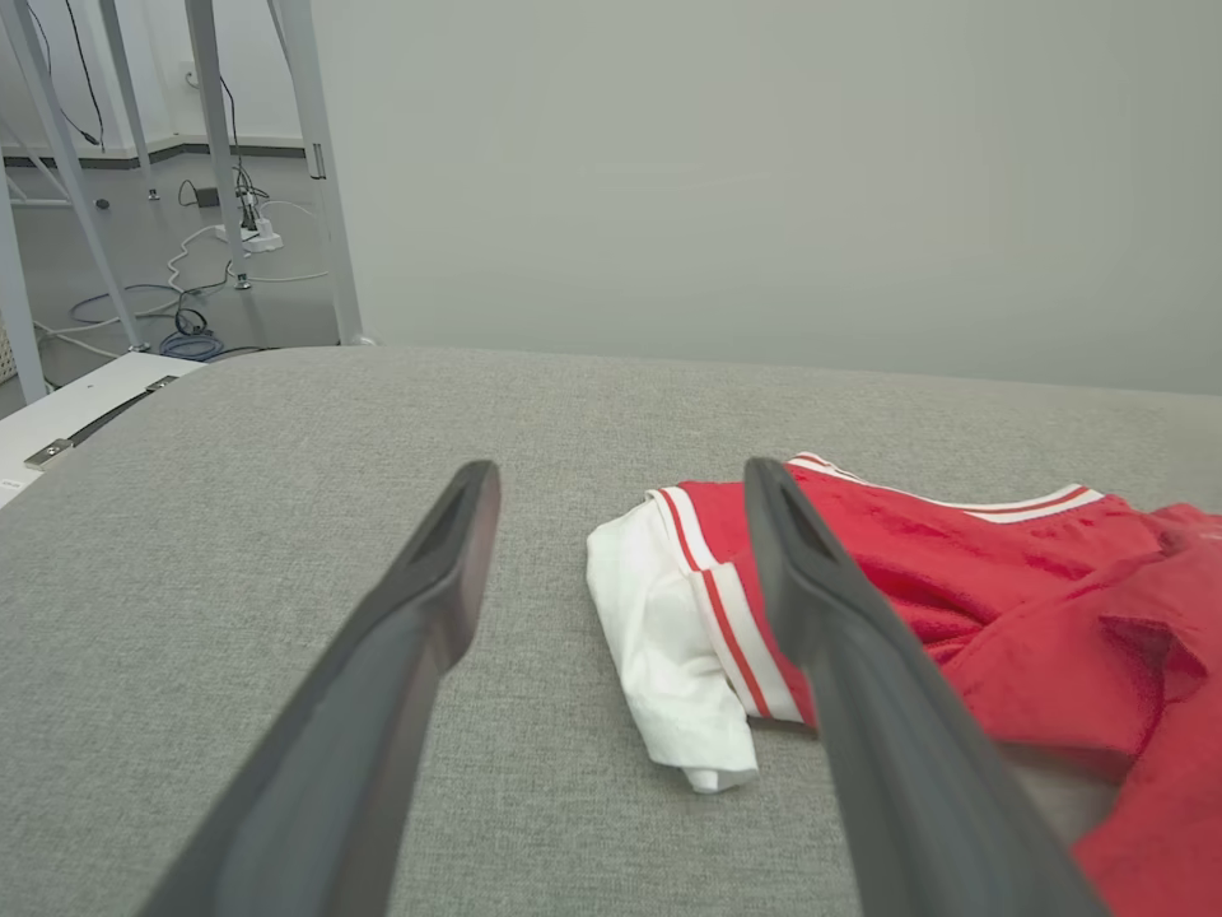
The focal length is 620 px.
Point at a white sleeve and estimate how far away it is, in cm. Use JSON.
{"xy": [684, 704], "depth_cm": 19.9}
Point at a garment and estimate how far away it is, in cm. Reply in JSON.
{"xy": [1153, 641], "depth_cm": 20.1}
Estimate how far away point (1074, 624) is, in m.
0.215
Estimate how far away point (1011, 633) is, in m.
0.212
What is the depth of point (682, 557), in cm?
26.8
